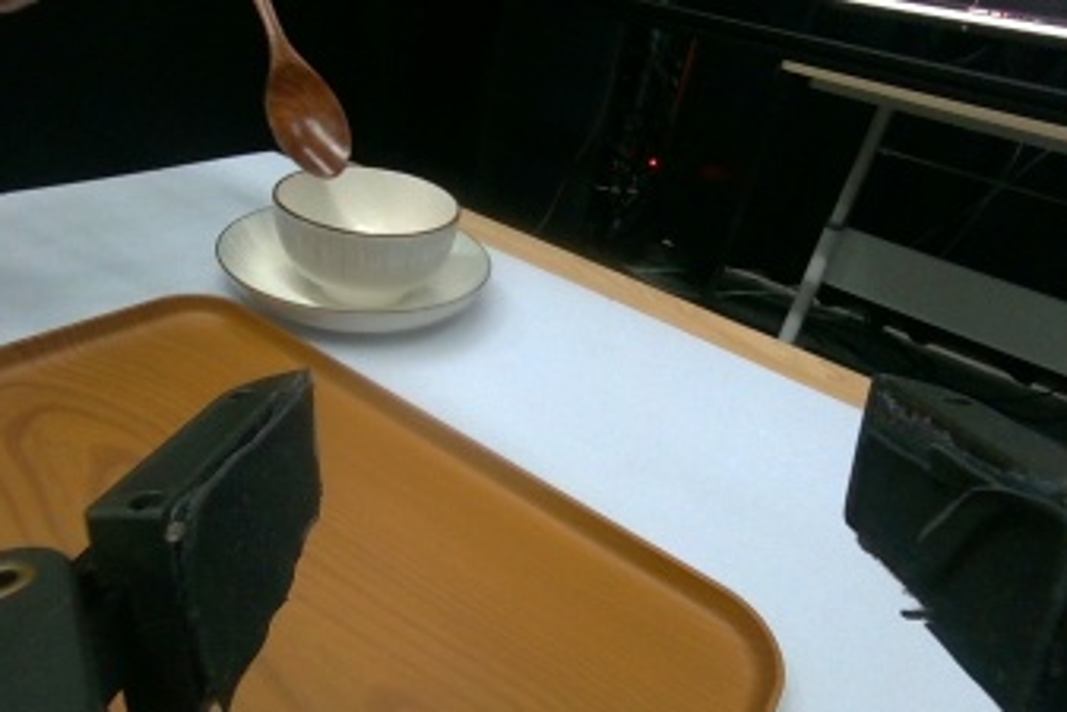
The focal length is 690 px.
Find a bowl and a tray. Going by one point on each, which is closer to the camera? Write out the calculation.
Bowl: pixel (365, 245), depth ≈ 39.0 cm
Tray: pixel (495, 631), depth ≈ 26.3 cm
Comparison: 26.3 < 39.0
Answer: tray
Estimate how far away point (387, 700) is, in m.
0.232
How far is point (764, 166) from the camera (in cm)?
176.7
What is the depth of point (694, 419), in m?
0.416
